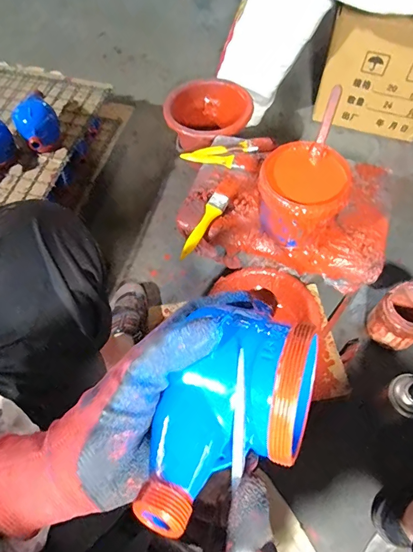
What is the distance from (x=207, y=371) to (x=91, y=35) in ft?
4.752

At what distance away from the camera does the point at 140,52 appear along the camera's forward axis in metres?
1.357

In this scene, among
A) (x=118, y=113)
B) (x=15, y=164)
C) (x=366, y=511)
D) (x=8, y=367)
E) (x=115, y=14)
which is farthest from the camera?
(x=115, y=14)

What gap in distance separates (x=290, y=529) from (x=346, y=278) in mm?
432

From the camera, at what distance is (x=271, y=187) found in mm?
607

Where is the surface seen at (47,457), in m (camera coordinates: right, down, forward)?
(-0.084, 0.097, 0.201)

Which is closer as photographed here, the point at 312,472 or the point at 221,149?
the point at 312,472

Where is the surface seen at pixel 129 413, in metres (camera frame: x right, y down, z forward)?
(-0.040, 0.071, 0.196)

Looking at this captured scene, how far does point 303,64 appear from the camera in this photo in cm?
109.2

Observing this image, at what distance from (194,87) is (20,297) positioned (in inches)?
31.36

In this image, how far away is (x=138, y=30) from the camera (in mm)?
1314

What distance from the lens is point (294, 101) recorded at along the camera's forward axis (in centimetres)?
113.0

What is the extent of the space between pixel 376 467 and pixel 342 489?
0.234ft

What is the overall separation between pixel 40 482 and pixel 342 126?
112.9 centimetres

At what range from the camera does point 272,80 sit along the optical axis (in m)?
0.973

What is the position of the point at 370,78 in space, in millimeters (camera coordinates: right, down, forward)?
(411, -493, 947)

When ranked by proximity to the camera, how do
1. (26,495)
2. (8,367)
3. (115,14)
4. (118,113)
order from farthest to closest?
(115,14) → (118,113) → (8,367) → (26,495)

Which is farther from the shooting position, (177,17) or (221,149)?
(177,17)

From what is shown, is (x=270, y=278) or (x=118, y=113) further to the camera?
(x=118, y=113)

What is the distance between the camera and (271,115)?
1.140 meters

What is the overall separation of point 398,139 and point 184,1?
88.5cm

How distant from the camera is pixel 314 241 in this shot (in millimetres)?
648

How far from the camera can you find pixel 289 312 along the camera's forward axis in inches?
30.86
